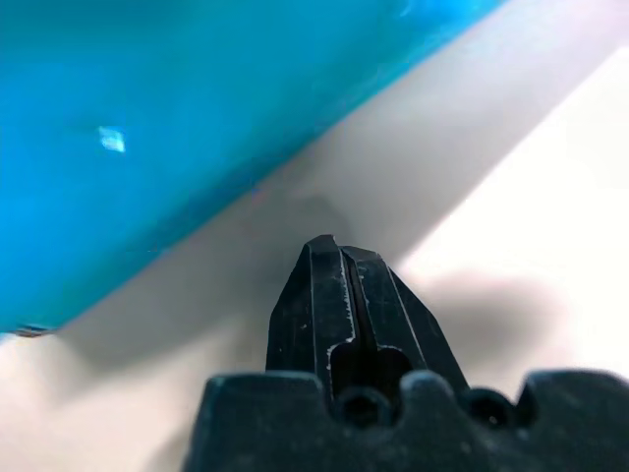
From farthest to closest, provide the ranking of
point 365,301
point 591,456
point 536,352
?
point 536,352, point 365,301, point 591,456

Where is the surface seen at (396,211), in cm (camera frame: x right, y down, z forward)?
(2.5, -0.7, 11.0)

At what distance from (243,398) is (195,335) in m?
0.054

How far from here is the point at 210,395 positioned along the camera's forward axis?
52 millimetres

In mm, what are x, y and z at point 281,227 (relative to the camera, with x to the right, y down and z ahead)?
(-7, -2, 101)

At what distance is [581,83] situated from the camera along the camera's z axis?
11.5 cm

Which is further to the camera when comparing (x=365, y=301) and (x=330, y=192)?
(x=330, y=192)

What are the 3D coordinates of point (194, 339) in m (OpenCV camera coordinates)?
(-0.030, 0.027, 0.100)

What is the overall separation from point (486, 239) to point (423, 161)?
28mm

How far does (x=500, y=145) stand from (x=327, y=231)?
0.058 meters

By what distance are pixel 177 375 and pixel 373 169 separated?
76mm

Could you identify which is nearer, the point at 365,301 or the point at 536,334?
the point at 365,301

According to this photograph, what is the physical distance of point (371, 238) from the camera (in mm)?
109

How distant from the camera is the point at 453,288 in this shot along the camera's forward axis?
10.3 centimetres

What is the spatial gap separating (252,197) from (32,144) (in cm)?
4.9

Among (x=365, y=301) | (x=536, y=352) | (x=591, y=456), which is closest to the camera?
(x=591, y=456)

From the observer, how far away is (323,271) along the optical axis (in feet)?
0.243

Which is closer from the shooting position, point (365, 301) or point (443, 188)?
point (365, 301)

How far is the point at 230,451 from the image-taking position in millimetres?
46

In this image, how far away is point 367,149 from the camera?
107 mm

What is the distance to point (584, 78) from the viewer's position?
0.380 ft

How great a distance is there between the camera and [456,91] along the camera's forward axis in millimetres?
115

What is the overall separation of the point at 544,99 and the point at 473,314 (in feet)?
0.224
